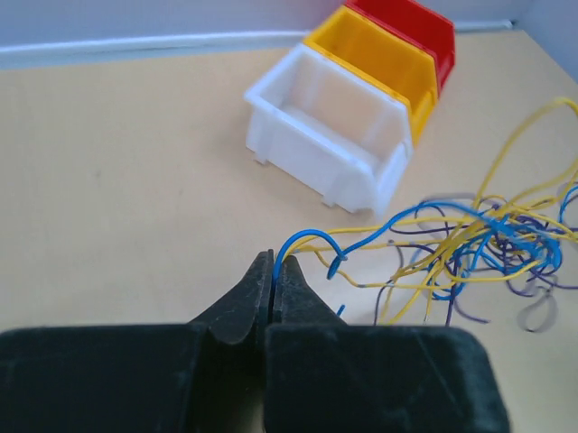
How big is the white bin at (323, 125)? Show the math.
Actual size ≈ 19.1 cm
Opposite edges: (253, 86), (401, 176)
Apparent size = √((401 - 253)² + (176 - 86)²) = 173 px
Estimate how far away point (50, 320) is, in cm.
27.5
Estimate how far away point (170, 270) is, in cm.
31.9
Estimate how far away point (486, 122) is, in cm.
56.0
